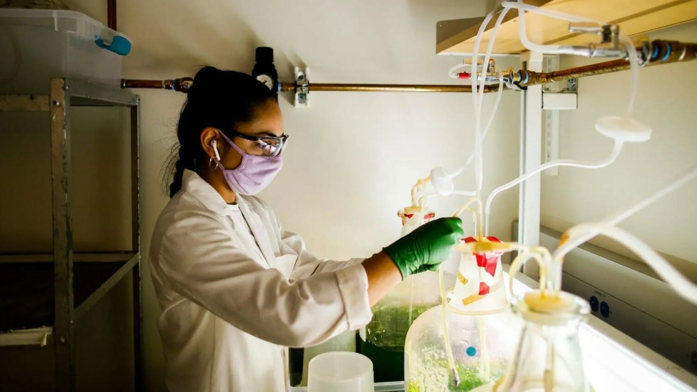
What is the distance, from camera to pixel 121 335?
68.8 inches

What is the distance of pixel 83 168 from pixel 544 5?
1507 millimetres

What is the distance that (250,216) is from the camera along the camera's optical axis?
4.51ft

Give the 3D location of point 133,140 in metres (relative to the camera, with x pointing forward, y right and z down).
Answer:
(1.63, -0.71, -0.18)

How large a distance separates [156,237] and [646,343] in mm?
1234

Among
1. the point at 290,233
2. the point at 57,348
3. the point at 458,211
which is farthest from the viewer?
the point at 290,233

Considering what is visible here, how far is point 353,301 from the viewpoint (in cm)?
96

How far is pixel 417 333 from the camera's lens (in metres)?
1.06

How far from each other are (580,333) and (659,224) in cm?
44

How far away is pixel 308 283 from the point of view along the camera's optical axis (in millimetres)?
980

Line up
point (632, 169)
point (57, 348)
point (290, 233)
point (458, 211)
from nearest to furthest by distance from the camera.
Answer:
point (458, 211), point (57, 348), point (632, 169), point (290, 233)

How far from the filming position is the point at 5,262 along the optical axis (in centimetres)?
161

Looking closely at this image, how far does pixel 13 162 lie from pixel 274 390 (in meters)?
1.18

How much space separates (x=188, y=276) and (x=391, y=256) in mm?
426

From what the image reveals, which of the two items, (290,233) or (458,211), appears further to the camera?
(290,233)

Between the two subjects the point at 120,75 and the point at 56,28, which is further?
the point at 120,75

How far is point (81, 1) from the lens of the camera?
1.63 metres

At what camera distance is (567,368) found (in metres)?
0.65

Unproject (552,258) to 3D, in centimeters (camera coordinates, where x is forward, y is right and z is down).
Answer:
(62, 26, 8)

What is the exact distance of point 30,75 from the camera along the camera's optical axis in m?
1.27

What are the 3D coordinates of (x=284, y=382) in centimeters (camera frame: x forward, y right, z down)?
(135, -17, 51)

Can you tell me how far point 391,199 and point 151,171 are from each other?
853mm

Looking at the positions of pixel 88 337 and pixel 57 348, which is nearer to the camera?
pixel 57 348
